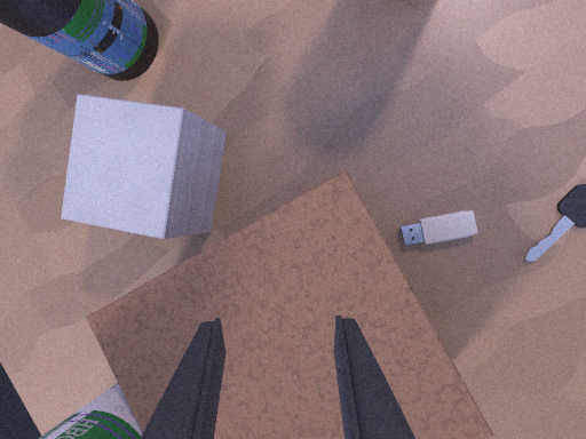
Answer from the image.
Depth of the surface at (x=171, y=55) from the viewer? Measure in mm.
Approximately 275 millimeters.
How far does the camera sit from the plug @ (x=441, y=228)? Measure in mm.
237 millimeters or so.
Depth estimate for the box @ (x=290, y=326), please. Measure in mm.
Estimated at 180 millimeters.
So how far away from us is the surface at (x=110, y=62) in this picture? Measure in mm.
I'd estimate 251 millimeters.
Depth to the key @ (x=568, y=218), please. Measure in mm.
I'd estimate 229 millimeters.
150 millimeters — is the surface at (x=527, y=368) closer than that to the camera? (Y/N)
N
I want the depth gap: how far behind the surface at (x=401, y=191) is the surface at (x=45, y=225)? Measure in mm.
Estimated 49 millimeters.
